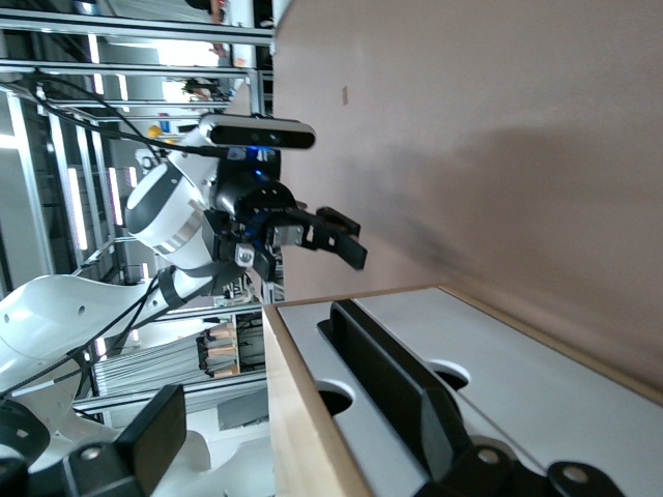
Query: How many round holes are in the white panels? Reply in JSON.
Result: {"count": 2}
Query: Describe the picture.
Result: A white robot arm with a black gripper and a camera is seen sideways near a wood-edged white surface, with metal framing and lights behind it.
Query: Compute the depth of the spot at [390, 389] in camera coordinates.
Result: Roughly 216 millimetres.
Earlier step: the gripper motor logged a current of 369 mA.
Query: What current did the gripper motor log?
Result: The gripper motor logged 369 mA.
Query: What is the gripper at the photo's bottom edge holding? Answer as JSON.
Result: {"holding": null}
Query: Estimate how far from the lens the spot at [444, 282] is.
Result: Roughly 454 millimetres.
